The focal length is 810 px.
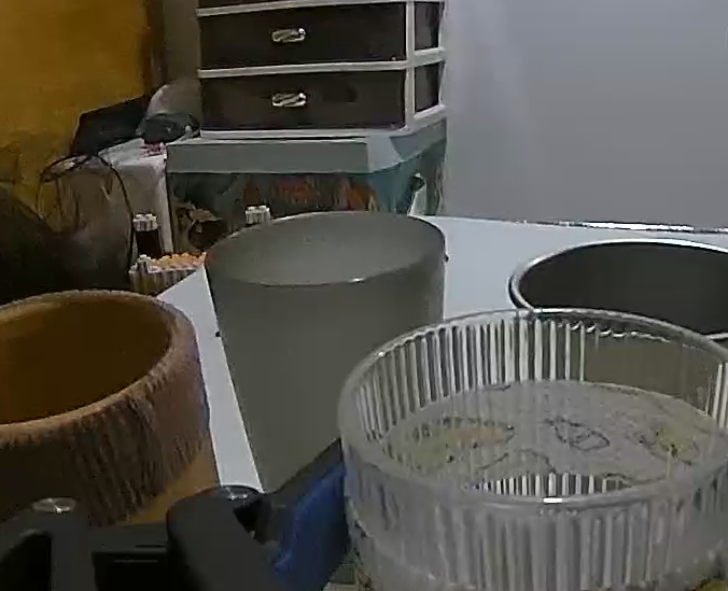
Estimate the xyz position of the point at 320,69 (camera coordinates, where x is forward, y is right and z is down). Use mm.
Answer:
(1069, -66, -303)

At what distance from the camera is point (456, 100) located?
1.237 metres

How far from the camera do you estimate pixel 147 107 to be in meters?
1.335

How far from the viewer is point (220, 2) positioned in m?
1.088

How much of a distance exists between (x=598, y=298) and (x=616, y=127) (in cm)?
99.0

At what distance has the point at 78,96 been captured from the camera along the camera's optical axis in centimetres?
122.0

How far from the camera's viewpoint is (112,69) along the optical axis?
4.236 feet

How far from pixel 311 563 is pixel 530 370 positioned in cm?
5.8

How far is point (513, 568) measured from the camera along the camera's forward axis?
99 millimetres

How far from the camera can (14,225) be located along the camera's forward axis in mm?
861

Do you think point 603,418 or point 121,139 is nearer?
point 603,418

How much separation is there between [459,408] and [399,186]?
0.954m

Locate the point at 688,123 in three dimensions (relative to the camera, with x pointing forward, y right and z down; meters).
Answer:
(1.108, 0.475, -0.258)

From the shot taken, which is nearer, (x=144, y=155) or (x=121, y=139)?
(x=144, y=155)

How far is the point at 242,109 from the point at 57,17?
0.358m

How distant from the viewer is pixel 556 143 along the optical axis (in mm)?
1198

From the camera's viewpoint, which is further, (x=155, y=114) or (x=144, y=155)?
(x=155, y=114)
